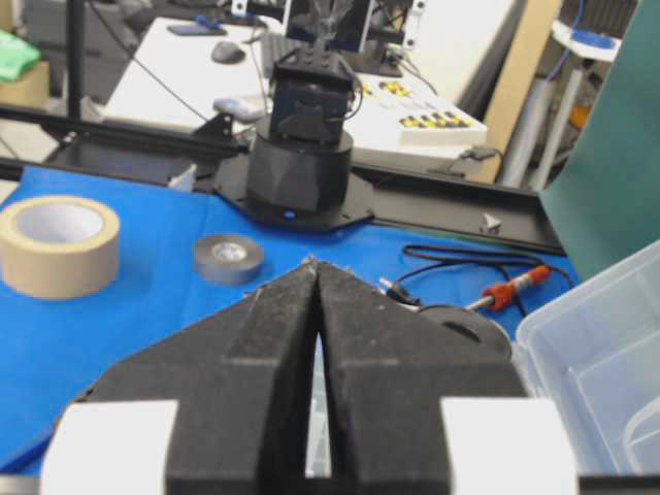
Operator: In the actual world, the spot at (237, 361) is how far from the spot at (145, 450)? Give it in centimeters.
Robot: 2.0 centimeters.
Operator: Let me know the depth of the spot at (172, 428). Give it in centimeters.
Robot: 7.7 centimeters.
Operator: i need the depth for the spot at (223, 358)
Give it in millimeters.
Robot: 94 millimeters.
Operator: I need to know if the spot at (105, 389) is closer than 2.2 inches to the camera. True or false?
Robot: False.
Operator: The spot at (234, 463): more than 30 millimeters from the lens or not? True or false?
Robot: True.
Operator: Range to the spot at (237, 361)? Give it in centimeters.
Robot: 9.3 centimeters.
